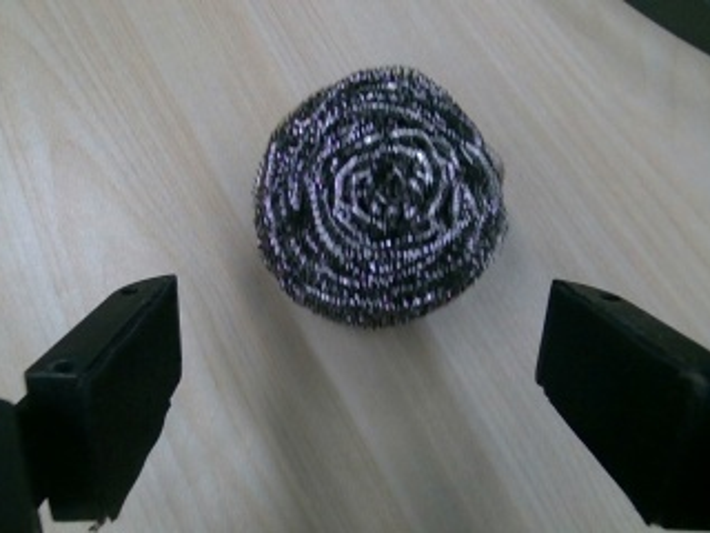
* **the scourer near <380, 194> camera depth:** 4 inches
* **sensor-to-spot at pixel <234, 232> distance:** 5 inches
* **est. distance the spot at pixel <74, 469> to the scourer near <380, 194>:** 3 inches
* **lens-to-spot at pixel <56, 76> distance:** 5 inches
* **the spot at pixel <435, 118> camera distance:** 4 inches
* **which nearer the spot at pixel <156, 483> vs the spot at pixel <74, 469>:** The spot at pixel <74, 469>
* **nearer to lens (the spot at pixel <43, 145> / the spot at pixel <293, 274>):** The spot at pixel <293, 274>
